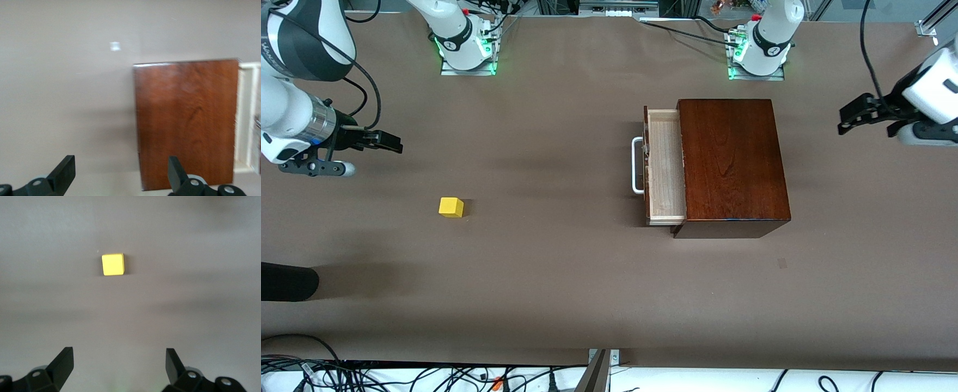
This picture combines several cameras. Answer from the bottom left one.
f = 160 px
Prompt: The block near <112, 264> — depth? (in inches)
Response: Depth: 15.3 inches.

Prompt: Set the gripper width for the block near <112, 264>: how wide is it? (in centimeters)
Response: My estimate is 5.4 centimeters.

